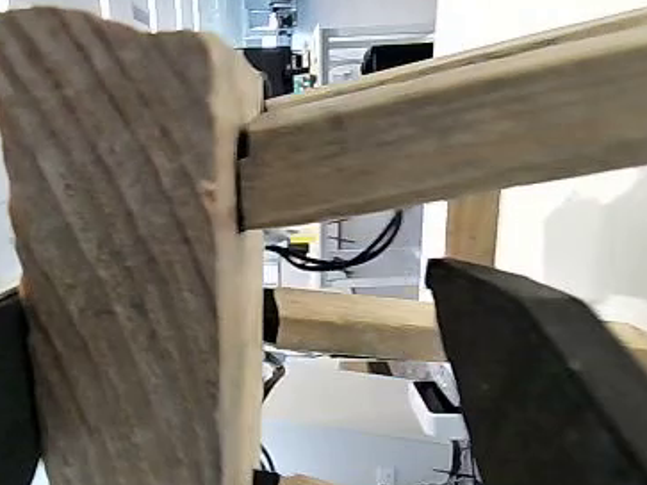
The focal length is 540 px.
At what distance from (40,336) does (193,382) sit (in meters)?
0.023

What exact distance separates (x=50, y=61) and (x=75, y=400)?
0.048 metres

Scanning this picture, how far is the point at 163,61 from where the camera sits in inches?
2.68

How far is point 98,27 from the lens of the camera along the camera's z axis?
67 millimetres

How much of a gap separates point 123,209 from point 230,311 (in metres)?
0.021

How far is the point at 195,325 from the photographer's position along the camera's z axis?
0.075 meters

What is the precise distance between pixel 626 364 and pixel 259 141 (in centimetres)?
5.4

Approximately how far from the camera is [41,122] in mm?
69

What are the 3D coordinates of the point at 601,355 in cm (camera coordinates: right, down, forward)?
(3.2, 1.3, 6.7)

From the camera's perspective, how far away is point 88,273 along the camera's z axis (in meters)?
0.073

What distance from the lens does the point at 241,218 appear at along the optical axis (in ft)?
0.266

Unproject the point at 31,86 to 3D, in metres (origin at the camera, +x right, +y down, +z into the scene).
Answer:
(-0.039, -0.021, 0.068)

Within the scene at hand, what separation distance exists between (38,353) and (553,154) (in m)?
0.078

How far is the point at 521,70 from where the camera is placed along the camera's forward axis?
0.076m

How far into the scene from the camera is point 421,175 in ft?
0.260

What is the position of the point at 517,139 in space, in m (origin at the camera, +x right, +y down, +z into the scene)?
(0.026, -0.014, 0.078)

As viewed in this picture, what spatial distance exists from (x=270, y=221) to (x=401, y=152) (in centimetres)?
2.2

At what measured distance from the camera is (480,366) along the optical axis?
8.5 centimetres
